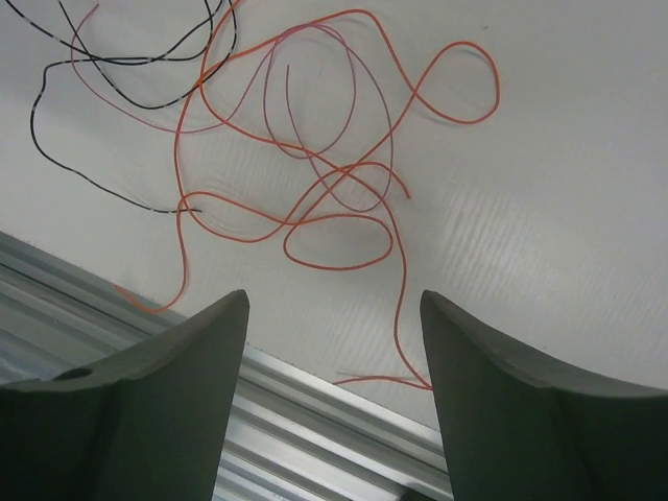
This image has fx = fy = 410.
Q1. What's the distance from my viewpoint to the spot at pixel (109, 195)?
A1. 306 mm.

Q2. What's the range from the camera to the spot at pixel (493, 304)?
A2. 278 mm.

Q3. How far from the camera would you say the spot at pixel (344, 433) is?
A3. 305 mm.

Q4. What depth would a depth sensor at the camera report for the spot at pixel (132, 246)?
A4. 309 mm.

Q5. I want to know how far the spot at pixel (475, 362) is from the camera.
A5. 91 mm.

